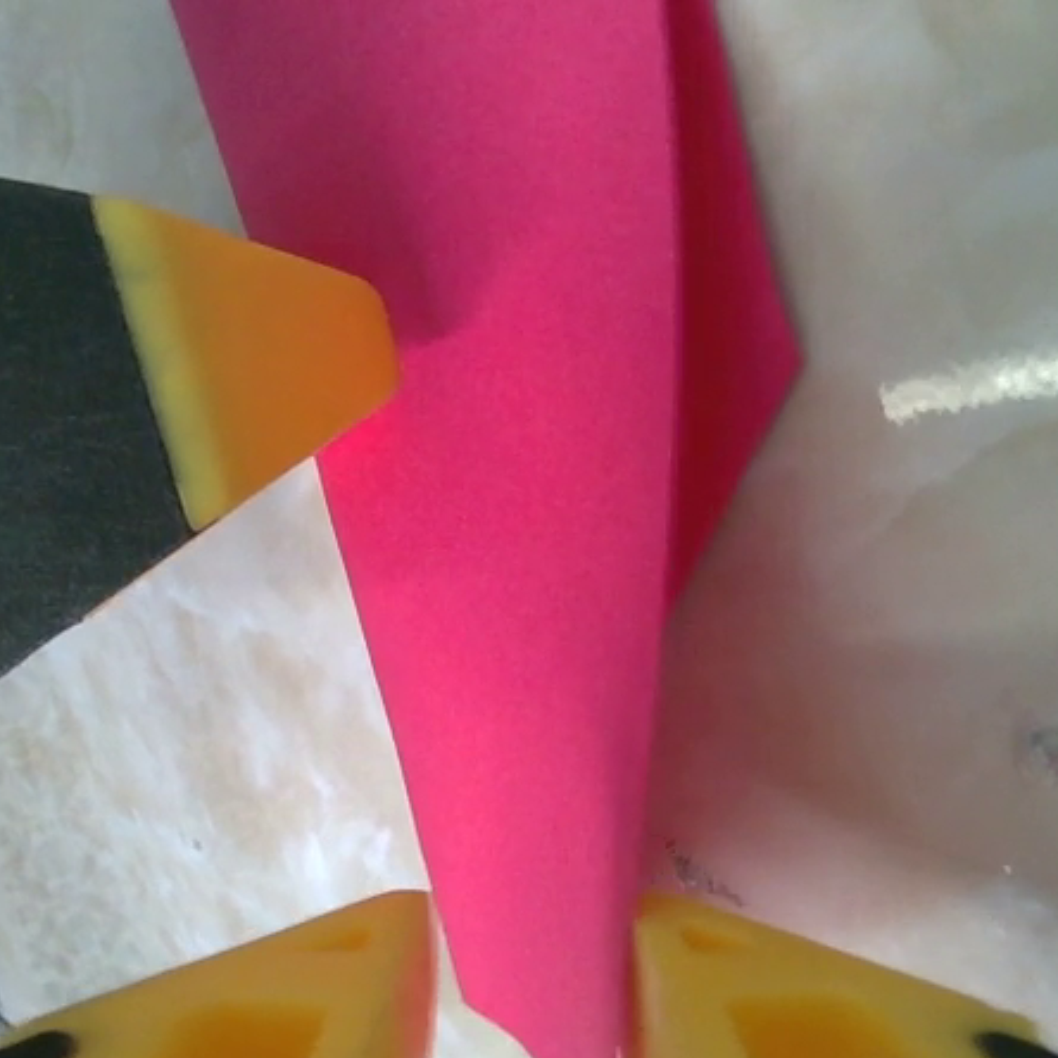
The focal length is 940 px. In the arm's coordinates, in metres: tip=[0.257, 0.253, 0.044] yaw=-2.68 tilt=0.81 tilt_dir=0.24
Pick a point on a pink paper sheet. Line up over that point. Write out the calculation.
Pink paper sheet: at (531, 167)
Where the gripper would land: (723, 810)
Offset right in the picture ≈ -0.028 m
Offset up in the picture ≈ 0.076 m
Picture right, in the arm's axes = (cos(yaw), sin(yaw)) = (cos(-2.68), sin(-2.68)) = (-0.895, -0.445)
Picture up, in the arm's axes = (-sin(yaw), cos(yaw)) = (0.445, -0.895)
Move = offset right × picture right + offset up × picture up = -0.028 × (-0.895, -0.445) + 0.076 × (0.445, -0.895) = (0.059, -0.056) m
Goal = tip + move = (0.257, 0.253) + (0.059, -0.056) = (0.316, 0.197) m
Distance to move = √(0.059² + (-0.056)²) = 0.081 m
Lined up before the move (within 0.02 m)? 0.081 ≥ 0.02, so no
